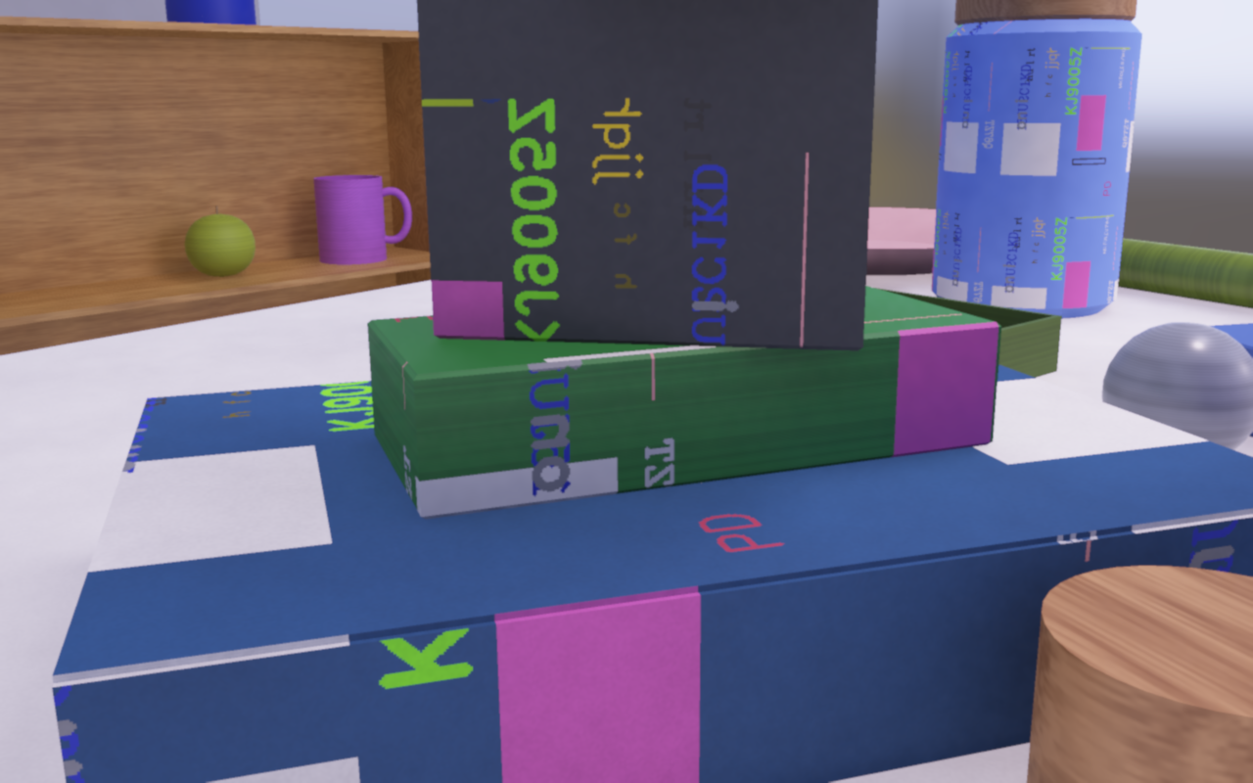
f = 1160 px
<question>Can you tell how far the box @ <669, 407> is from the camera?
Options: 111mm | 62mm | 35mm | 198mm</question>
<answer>198mm</answer>
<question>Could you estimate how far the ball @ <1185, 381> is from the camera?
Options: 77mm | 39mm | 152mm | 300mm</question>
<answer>300mm</answer>
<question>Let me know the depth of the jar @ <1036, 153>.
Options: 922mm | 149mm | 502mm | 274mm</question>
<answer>502mm</answer>
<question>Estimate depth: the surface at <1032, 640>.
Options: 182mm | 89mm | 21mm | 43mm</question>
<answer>182mm</answer>
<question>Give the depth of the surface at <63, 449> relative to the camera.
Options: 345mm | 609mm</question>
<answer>345mm</answer>
